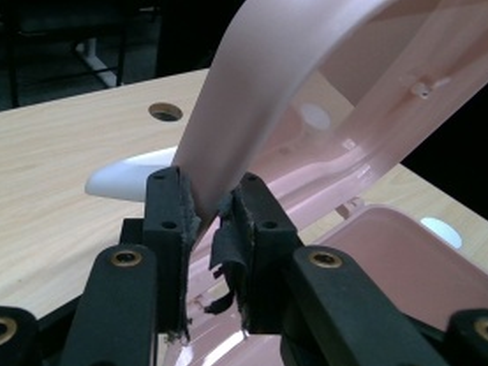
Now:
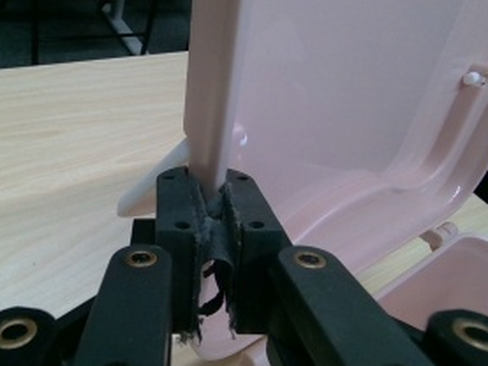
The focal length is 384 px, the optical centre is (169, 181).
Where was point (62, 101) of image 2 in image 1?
[36, 137]
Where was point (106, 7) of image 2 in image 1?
[80, 47]
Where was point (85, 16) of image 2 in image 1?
[60, 57]
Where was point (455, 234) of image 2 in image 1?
[361, 206]
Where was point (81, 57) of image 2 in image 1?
[60, 96]
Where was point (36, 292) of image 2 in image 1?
[23, 305]
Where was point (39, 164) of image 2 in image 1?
[19, 195]
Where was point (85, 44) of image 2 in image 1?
[63, 84]
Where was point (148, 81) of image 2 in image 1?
[114, 111]
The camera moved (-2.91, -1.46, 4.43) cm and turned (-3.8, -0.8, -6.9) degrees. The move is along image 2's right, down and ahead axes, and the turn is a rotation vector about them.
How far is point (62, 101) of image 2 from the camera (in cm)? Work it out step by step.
In image 1: (36, 137)
Lens distortion: small
With the camera's turn undone = (36, 137) rotated by (3.8, 0.8, 6.9) degrees = (48, 96)
Parallax in x = 48 - 62 = -14 px
Pixels from centre = 48 - 169 = -121 px
Depth = (focal length · move right - pixels from centre · move ahead) / parallax = (384 · (-2.91) - (-121) · 4.43) / (-14) = (-1117.44 - (-536.03)) / (-14) = -581.41 / (-14) = 41.5 cm
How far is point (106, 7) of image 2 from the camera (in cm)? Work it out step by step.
In image 1: (80, 47)
Lens distortion: small
With the camera's turn undone = (80, 47) rotated by (3.8, 0.8, 6.9) degrees = (102, 8)
Parallax in x = 102 - 106 = -4 px, too small to triangulate
Depth ≈ 188.9 cm
